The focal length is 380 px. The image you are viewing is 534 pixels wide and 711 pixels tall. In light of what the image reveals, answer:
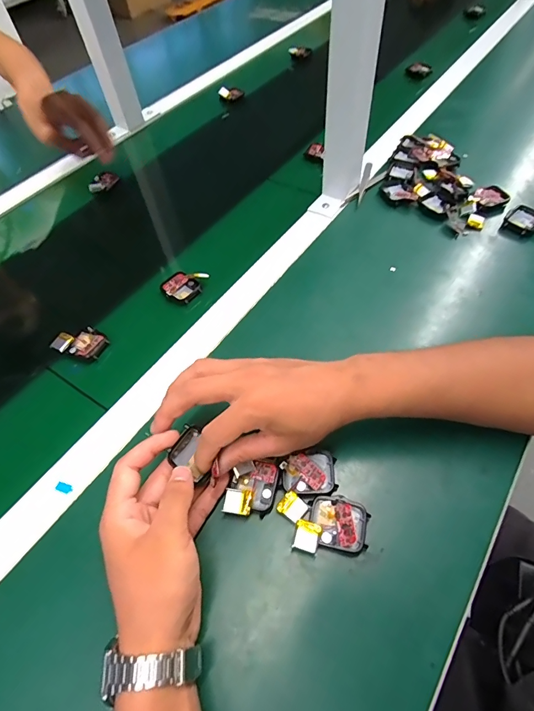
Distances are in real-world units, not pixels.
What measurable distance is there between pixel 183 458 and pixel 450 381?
21.6cm

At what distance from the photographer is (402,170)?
1.785 ft

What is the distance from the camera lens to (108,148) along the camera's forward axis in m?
0.528

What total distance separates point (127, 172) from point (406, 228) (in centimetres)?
60.7

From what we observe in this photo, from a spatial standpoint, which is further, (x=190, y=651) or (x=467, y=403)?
(x=467, y=403)

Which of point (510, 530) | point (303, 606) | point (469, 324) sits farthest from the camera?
point (510, 530)

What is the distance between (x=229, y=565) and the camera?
0.301 meters

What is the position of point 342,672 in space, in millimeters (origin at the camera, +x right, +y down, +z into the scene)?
(52, 217, 264)

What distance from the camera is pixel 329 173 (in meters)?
0.516

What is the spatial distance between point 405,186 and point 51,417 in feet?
1.956

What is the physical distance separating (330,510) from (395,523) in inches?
2.08

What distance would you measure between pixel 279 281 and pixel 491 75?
556mm

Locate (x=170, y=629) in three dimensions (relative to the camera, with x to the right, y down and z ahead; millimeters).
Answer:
(-56, 159, 223)

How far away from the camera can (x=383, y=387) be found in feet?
0.969

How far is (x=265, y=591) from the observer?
0.291 metres

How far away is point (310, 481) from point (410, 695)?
0.487 ft

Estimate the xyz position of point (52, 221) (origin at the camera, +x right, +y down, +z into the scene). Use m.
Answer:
(-0.525, -0.327, 0.940)

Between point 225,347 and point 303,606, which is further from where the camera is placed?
point 225,347

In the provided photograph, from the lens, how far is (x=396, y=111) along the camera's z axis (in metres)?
0.795

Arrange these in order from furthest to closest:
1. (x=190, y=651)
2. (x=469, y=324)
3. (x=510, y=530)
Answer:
(x=510, y=530) → (x=469, y=324) → (x=190, y=651)

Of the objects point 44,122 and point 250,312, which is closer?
point 250,312

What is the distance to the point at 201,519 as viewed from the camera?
305mm

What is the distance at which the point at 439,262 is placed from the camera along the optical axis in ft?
1.494
